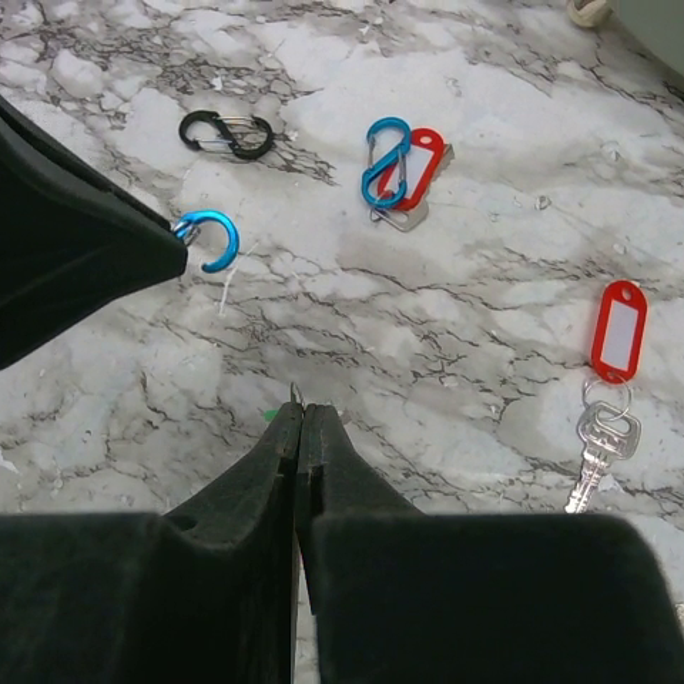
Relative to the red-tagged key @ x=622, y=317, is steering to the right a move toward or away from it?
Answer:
toward
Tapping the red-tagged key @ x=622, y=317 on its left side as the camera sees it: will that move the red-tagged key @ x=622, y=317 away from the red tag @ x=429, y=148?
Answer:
yes
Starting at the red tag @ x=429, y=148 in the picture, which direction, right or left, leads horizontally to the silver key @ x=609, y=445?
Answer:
right
